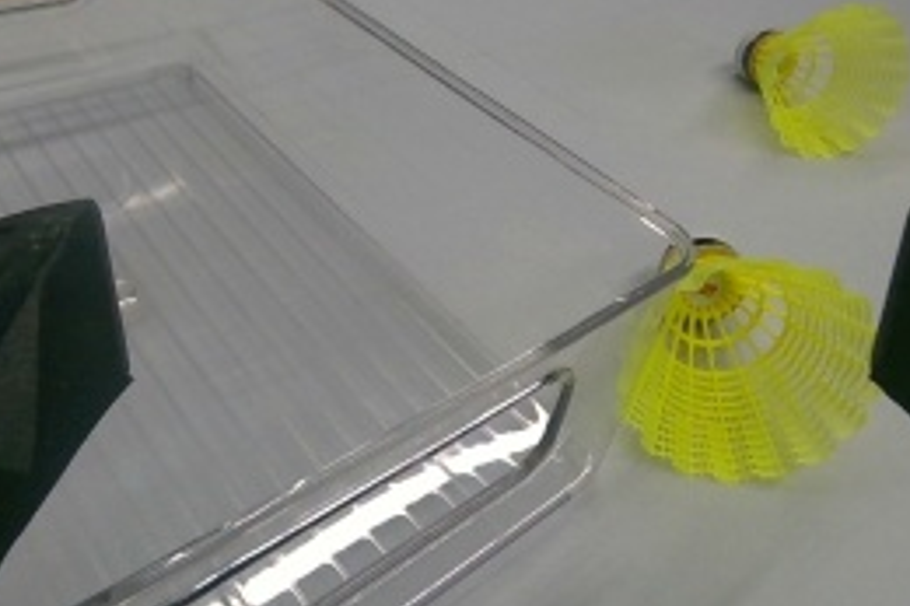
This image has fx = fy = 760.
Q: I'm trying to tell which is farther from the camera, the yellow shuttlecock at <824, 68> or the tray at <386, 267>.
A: The yellow shuttlecock, it's more distant.
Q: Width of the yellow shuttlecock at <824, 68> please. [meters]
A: 0.061 m
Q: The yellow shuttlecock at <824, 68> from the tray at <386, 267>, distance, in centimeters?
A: Just about 22.8 cm.
